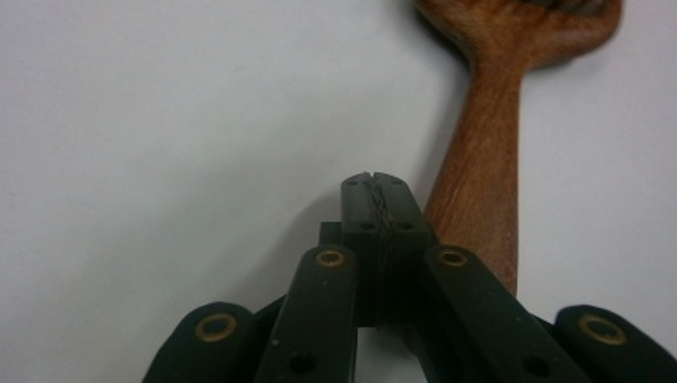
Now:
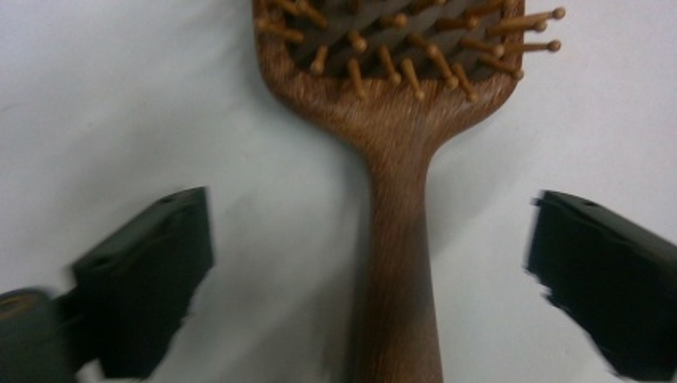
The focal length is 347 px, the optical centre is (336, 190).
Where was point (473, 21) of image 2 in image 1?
out of view
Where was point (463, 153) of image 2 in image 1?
[596, 74]
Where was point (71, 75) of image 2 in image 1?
[275, 43]
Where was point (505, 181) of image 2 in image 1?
[645, 93]
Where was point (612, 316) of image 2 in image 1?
on the gripper
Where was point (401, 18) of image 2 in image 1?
out of view
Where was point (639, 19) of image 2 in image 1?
out of view
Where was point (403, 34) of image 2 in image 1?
out of view
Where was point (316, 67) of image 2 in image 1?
out of view
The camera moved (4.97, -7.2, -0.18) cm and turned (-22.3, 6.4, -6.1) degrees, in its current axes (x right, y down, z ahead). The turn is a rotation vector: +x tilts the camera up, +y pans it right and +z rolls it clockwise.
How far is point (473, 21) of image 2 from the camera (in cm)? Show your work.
Same point in image 1: out of view, so can't triangulate
Estimated depth ~ 7.7 cm
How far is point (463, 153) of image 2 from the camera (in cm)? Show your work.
Same point in image 1: (596, 74)
Lens distortion: small
Corrected for the turn = (596, 74) rotated by (22.3, -6.4, 6.1) degrees = (606, -55)
Shift in y = -55 - 153 = -208 px
Pixels from centre = -55 - 190 = -245 px
Depth = (focal length * move down - pixels from centre * move ahead) / shift = (347 * (-7.2) - (-245) * (-0.18)) / (-208) = (-2498.4 - 44.1) / (-208) = -2542.5 / (-208) = 12.2 cm
